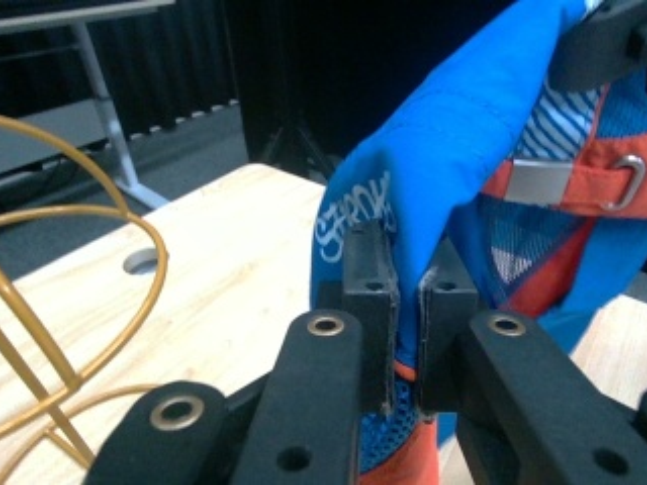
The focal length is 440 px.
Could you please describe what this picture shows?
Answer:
A black gripper is holding a blue and orange-red fabric item above a light wooden table, with a gold wire object at the left.
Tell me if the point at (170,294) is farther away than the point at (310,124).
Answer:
No.
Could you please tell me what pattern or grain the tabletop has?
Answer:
Light wood grain
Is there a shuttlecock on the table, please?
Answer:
No, there is no shuttlecock on the table.
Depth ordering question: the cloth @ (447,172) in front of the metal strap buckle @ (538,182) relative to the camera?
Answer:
Yes.
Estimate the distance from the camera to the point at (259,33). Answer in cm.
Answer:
145
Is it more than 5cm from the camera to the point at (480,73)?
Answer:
Yes.
